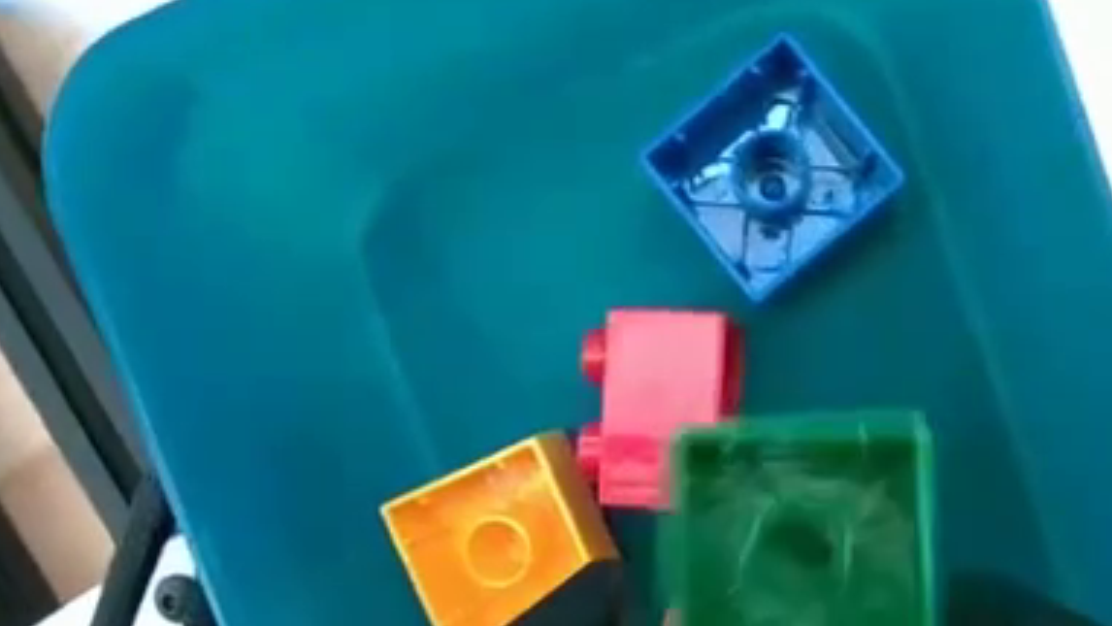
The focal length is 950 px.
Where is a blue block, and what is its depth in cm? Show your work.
Pixel: (775, 173)
Endpoints: (696, 234), (848, 107)
Apparent span = √((848 - 696)² + (234 - 107)²) = 198 px
Actual span ≈ 3.2 cm
Distance = focal length · actual span / apparent span = 950 · 3.2 / 198 = 15.4 cm
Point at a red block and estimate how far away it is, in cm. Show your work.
Pixel: (659, 356)
Endpoints: (653, 508), (665, 310)
Apparent span = √((665 - 653)² + (508 - 310)²) = 198 px
Actual span ≈ 3.1 cm
Distance = focal length · actual span / apparent span = 950 · 3.1 / 198 = 14.9 cm
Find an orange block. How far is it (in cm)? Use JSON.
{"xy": [499, 531], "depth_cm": 16.5}
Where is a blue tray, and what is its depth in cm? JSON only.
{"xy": [362, 214], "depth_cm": 18.5}
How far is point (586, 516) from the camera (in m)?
0.166
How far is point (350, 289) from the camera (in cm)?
18.5
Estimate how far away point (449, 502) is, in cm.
16.6
